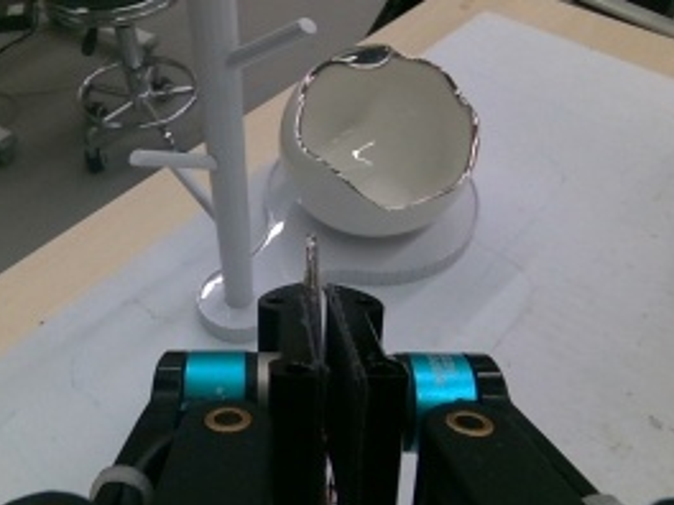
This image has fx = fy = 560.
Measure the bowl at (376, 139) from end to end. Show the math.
True size ≈ 13.3 cm
Endpoints: (282, 141), (476, 141)
Size in the image = 476 − 282 = 194 px
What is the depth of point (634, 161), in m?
0.477
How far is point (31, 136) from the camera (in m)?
1.560
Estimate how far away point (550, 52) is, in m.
0.580
